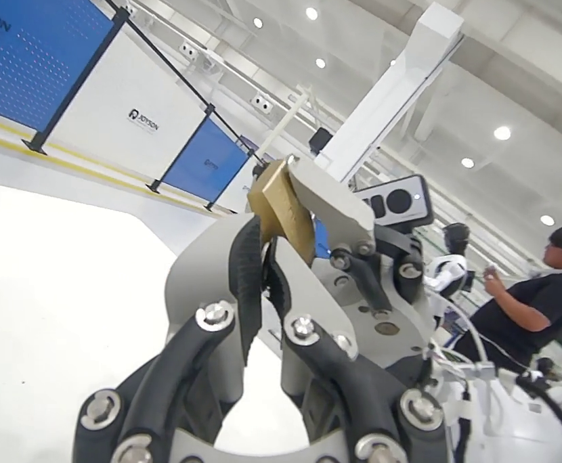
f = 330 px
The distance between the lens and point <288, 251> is 0.13 meters.
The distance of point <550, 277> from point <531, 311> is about 0.23 meters.
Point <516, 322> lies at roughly 1.54 meters from the camera.
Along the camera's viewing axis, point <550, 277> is 1.60 meters out.
